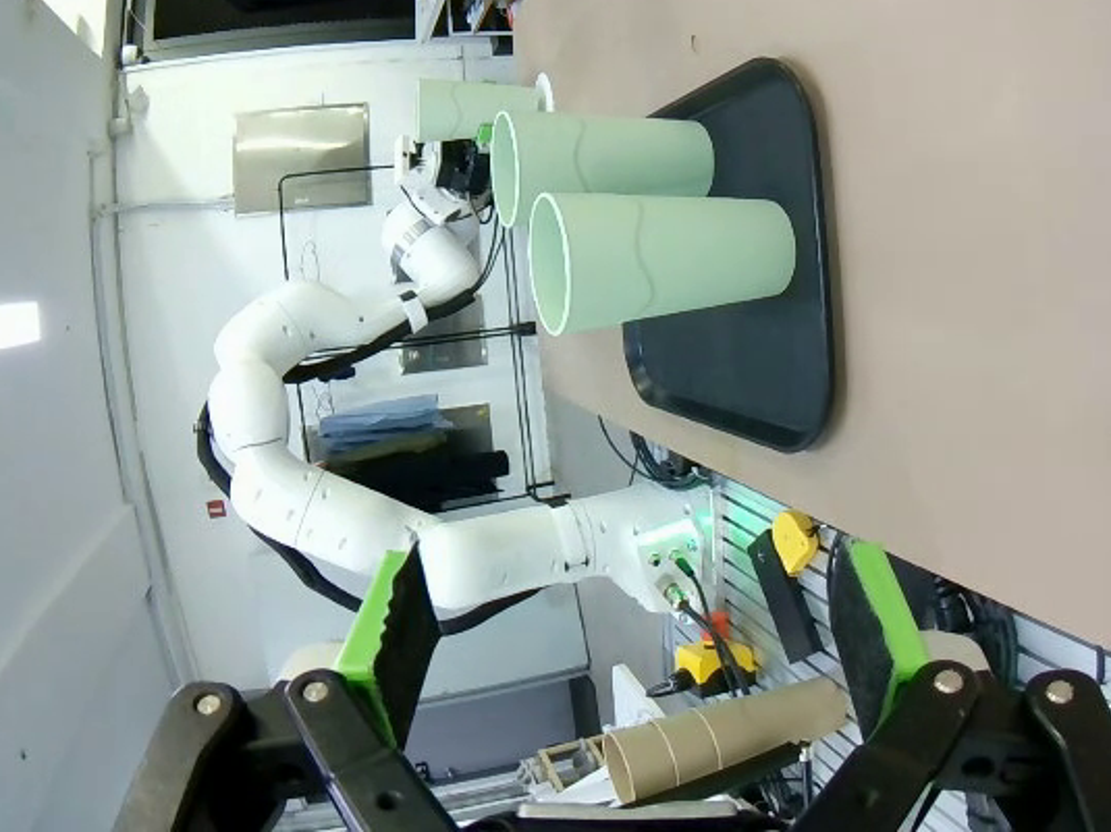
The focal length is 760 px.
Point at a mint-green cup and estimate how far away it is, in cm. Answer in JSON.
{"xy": [615, 260], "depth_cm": 42.5}
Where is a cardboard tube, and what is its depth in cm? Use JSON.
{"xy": [665, 754], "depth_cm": 64.8}
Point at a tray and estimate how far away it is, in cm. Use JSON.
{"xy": [744, 370], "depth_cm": 55.9}
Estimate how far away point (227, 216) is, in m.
3.708
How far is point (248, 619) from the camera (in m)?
3.804
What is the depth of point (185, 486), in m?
3.669
